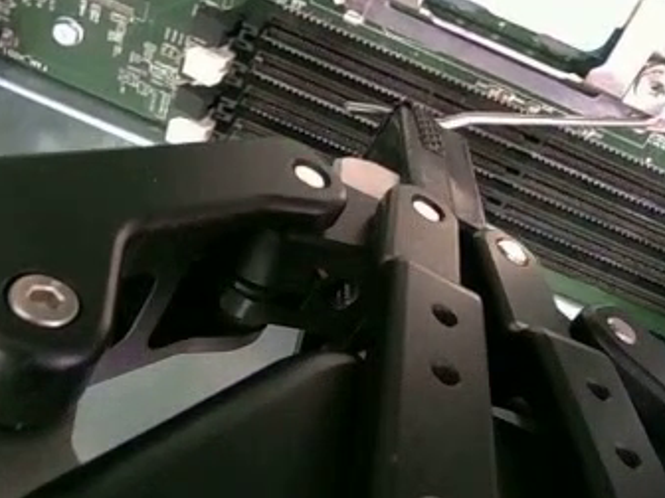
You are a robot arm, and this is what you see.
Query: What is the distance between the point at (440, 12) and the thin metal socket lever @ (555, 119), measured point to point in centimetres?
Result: 3.8 centimetres
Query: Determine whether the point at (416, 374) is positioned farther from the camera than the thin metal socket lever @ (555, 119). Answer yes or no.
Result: no
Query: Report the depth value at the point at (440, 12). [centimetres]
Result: 17.1 centimetres
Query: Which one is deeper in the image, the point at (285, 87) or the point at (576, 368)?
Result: the point at (285, 87)
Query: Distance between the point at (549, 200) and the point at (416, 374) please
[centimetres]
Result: 12.9 centimetres
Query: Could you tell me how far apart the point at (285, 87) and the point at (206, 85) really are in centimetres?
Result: 2.1 centimetres
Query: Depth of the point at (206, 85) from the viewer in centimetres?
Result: 18.5 centimetres
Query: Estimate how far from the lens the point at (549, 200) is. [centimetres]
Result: 19.9 centimetres
